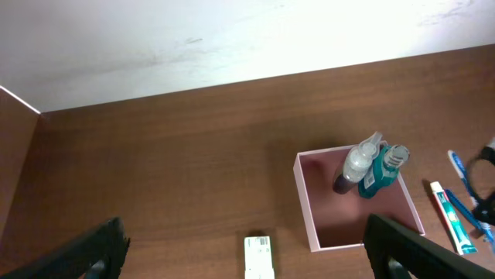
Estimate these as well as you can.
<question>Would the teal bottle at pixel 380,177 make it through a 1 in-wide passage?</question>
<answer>No</answer>
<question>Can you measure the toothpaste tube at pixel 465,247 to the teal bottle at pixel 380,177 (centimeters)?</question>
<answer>Approximately 24.3 cm</answer>
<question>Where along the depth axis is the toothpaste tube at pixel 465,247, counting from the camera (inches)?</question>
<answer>Approximately 19.7 in</answer>
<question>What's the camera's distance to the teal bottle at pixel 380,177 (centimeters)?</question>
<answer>Approximately 46.2 cm</answer>
